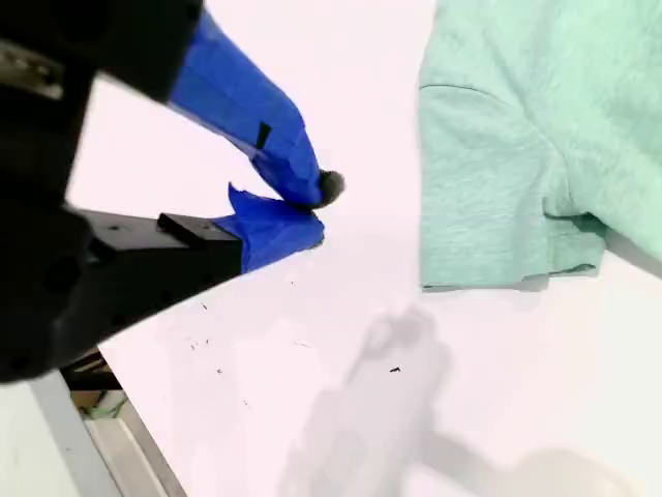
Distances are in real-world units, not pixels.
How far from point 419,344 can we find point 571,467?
68mm

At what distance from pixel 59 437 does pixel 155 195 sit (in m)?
0.20

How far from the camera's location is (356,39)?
0.26 meters

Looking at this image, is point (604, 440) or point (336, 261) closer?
point (604, 440)

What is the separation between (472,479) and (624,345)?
75 millimetres

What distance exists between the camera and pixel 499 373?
168mm

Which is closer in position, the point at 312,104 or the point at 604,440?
the point at 604,440

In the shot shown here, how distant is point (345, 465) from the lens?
7.67 inches

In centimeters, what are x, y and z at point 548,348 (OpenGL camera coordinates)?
(6.9, -4.3, -16.1)

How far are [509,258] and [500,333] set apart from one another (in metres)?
0.03

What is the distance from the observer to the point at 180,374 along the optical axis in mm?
273

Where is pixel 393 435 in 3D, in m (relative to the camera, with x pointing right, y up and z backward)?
(0.016, -0.089, -0.186)

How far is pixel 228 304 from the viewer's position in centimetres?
26.6

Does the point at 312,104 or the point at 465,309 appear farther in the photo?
the point at 312,104

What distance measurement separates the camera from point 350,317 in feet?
0.70

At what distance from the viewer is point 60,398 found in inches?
13.90

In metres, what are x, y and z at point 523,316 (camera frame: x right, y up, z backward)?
(0.064, -0.032, -0.169)

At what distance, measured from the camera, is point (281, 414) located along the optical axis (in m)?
0.22

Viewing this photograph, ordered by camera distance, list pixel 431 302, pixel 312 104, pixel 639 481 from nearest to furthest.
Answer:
pixel 639 481 → pixel 431 302 → pixel 312 104

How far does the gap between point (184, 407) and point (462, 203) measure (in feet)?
0.68

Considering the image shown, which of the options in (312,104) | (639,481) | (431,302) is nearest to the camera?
(639,481)

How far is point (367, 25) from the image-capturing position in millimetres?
256

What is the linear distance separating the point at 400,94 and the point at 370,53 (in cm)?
4.1
